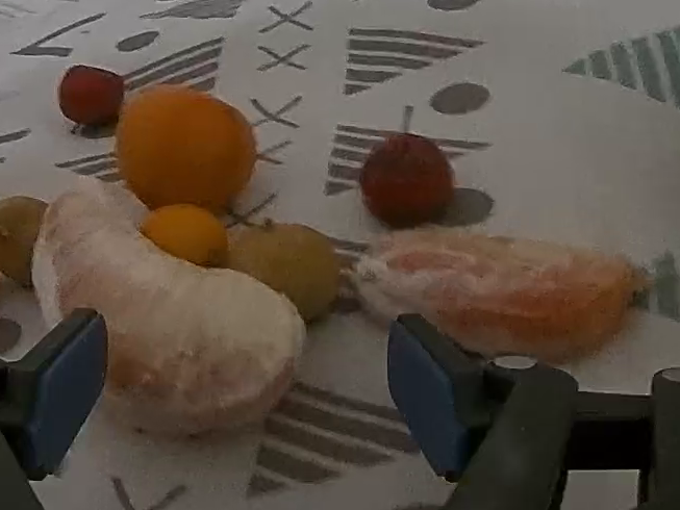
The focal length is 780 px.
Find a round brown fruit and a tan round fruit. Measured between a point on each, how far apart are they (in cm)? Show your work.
Round brown fruit: at (408, 173), depth ≈ 19.8 cm
Tan round fruit: at (293, 258), depth ≈ 17.9 cm
Difference across the image ≈ 3.6 cm
Depth difference = 19.8 - 17.9 = 1.9 cm
Straight-line distance = sqrt(difference across the image^2 + depth difference^2) = sqrt(3.6^2 + 1.9^2) = 4.1 cm
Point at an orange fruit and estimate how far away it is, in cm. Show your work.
Location: (182, 145)
Opposite edges: (116, 145), (255, 152)
Apparent span = sqrt((255 - 116)^2 + (152 - 145)^2) = 139 px
Physical span ≈ 3.8 cm
Depth = focal length * physical span / apparent span = 780 * 3.8 / 139 = 21.3 cm
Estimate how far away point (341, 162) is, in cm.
23.1
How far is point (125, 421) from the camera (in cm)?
17.4
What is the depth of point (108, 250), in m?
0.187
